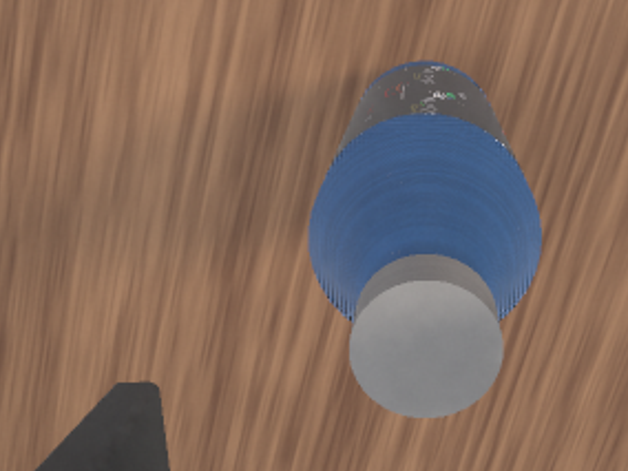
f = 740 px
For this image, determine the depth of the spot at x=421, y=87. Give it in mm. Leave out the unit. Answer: 246
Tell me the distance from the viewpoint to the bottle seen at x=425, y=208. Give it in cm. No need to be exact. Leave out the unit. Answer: 17
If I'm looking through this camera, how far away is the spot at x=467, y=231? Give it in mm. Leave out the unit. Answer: 164
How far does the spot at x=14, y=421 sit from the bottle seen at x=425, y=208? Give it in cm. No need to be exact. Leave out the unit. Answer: 31
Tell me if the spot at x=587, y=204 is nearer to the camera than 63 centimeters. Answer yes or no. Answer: yes
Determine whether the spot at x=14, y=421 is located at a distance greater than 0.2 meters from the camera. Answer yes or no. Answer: yes
